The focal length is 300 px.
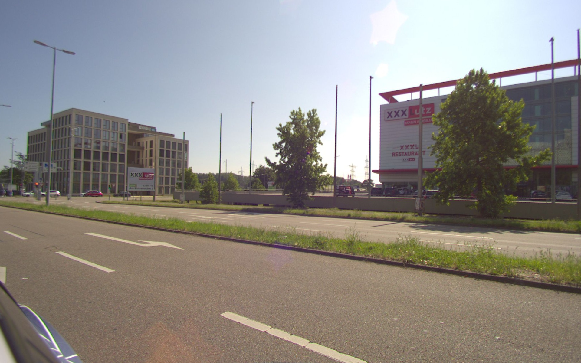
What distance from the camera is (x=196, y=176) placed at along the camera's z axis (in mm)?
72487

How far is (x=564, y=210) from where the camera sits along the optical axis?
901 inches

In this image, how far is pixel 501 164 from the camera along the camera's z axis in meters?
20.6

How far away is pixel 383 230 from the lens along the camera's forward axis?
44.5 ft

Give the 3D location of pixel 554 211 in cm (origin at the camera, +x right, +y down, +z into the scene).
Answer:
(2061, 232, 2320)

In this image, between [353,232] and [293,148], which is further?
[293,148]

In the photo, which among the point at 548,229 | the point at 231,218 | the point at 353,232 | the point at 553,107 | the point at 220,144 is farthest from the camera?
the point at 220,144

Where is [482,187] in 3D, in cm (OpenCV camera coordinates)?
(1378, 45, 2118)

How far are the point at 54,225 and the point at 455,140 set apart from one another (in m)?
23.9

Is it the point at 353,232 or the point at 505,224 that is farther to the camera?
the point at 505,224

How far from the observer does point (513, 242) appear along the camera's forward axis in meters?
9.88

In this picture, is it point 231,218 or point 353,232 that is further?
point 231,218

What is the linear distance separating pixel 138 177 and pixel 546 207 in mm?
58158

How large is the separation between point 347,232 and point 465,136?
14.3m

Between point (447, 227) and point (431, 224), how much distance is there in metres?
1.70

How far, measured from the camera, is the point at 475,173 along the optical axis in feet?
66.2

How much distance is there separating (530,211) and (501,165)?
6.84 metres

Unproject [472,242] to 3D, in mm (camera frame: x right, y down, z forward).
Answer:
(6108, 1968, 9865)

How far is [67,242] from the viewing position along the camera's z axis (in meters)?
8.57

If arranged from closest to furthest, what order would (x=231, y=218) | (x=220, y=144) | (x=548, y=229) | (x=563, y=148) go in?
(x=548, y=229) → (x=231, y=218) → (x=220, y=144) → (x=563, y=148)

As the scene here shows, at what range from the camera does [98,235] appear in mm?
9870

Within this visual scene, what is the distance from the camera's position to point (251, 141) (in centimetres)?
4290

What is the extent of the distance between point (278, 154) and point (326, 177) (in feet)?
18.4
